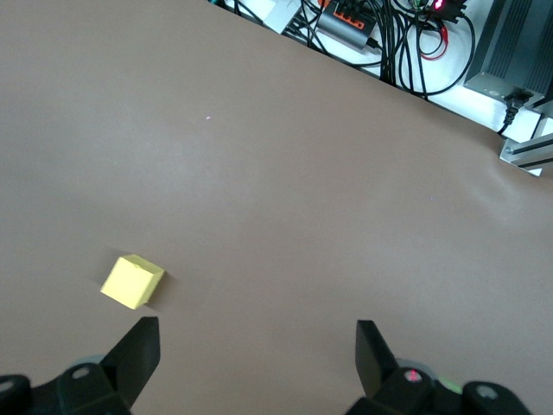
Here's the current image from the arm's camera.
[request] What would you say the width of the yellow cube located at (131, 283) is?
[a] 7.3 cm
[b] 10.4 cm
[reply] [a]
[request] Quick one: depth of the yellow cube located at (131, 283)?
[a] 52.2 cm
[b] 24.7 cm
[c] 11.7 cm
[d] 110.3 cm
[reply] [a]
